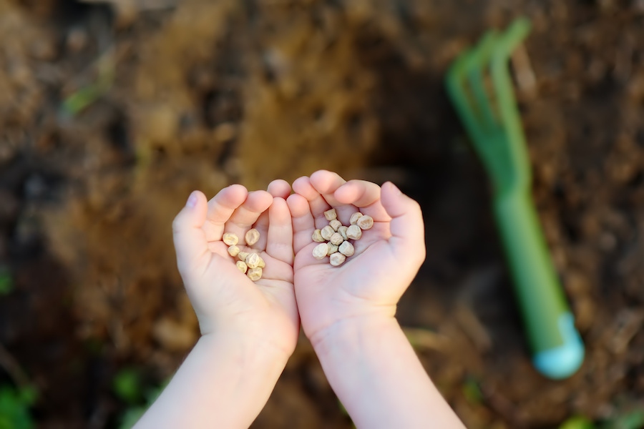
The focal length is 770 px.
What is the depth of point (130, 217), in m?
0.531
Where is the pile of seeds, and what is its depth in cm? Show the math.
Location: (339, 237)
Opposite edges: (315, 257), (364, 214)
Size in the image = √((364 − 315)² + (257 − 214)²) = 65 px
Actual size ≈ 3.2 cm
Distance = focal length × actual size / size in the image = 770 × 3.2 / 65 = 37.9 cm
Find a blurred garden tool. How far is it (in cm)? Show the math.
Location: (512, 196)
Opposite edges: (478, 45), (561, 377)
Size in the image = √((561 − 478)² + (377 − 45)²) = 342 px
Actual size ≈ 25.5 cm
Distance = focal length × actual size / size in the image = 770 × 25.5 / 342 = 57.4 cm
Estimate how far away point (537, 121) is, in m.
0.596
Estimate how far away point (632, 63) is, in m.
0.588
